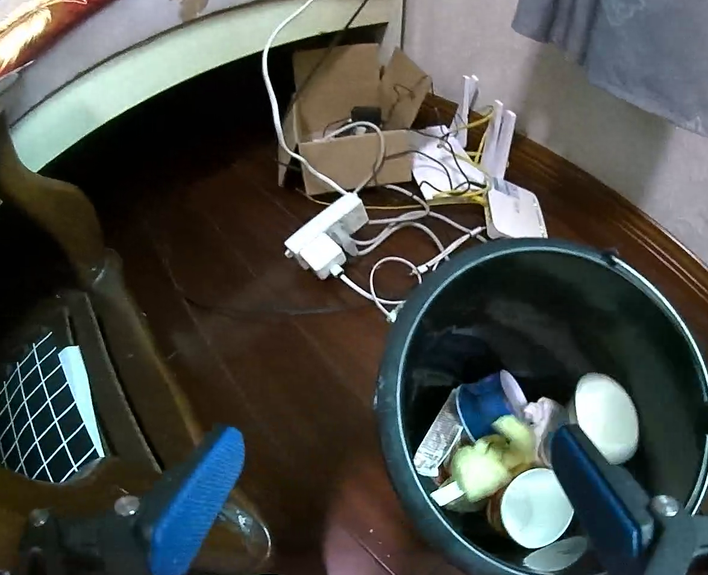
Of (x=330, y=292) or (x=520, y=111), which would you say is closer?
(x=330, y=292)

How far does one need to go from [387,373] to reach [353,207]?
1.285 ft

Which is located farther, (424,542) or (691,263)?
(691,263)

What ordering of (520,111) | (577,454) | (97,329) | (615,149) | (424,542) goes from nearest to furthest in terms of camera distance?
(577,454) < (424,542) < (97,329) < (615,149) < (520,111)

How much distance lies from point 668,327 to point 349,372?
363 millimetres

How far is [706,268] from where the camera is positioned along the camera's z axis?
431mm

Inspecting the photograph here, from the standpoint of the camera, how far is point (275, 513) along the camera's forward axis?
1.168 feet

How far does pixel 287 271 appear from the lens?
56.7cm

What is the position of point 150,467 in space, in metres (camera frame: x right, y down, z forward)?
(-0.219, 0.179, 0.307)

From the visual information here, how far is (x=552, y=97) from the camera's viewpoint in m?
0.551

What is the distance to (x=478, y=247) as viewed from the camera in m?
0.246

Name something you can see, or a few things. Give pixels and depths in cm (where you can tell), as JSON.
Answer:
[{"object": "brown skirting board", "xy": [645, 225], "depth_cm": 51.4}, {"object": "bed", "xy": [121, 50]}, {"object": "grey cloth", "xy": [639, 2]}]

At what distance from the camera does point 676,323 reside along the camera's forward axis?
193mm

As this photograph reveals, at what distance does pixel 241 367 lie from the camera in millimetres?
473

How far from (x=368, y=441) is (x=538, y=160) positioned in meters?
0.617

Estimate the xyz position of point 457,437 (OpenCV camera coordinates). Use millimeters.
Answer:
(103, 151, 337)

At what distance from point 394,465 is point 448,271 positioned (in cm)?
12.8

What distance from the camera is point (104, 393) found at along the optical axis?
1.195 feet
